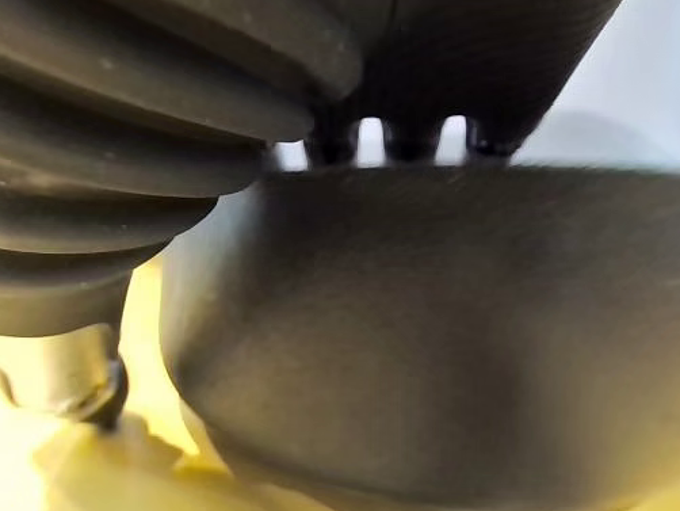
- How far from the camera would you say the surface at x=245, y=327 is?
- 0.071 m
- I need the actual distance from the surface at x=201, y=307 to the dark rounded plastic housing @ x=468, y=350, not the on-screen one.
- 0.050 m
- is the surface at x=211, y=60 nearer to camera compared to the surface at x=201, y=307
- yep
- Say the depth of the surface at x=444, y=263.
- 0.059 m
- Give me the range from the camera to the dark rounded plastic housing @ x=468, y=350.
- 0.063 m
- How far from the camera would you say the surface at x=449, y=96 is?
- 0.065 m
